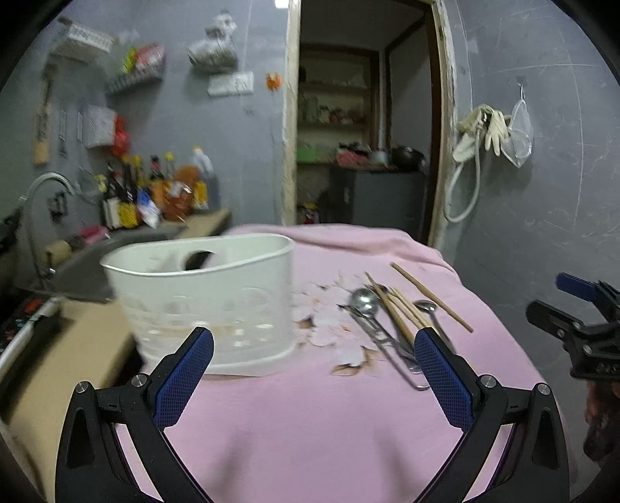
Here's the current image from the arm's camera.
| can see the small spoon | Yes |
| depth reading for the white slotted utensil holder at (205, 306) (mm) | 174 |
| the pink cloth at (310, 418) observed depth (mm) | 173 |
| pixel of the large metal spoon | (364, 300) |
